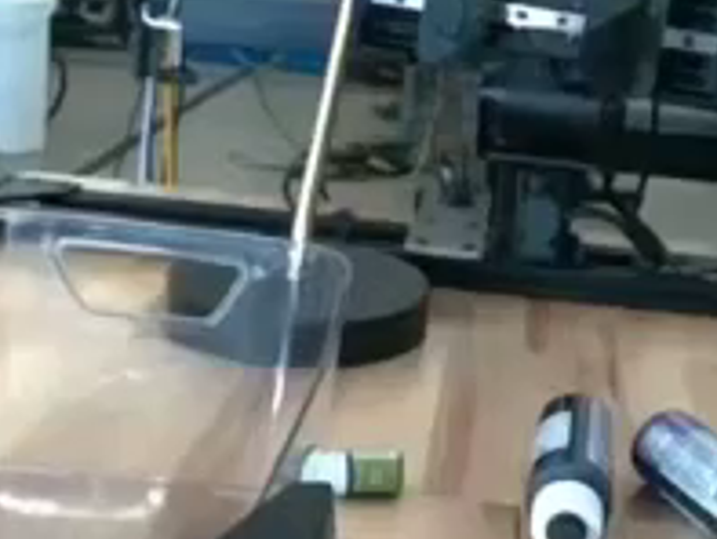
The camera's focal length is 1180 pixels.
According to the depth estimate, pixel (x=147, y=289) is 52.2 centimetres from the camera.
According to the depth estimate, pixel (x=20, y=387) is 49.2 centimetres from the camera.
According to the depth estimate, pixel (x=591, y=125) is 77.5 centimetres from the camera.
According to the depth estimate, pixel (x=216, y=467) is 44.7 centimetres from the camera.
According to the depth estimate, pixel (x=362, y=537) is 45.9 centimetres from the camera.
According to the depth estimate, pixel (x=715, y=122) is 109.3 centimetres from the camera.
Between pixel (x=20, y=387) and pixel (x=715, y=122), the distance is 78.7 centimetres.
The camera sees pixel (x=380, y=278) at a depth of 70.6 centimetres.
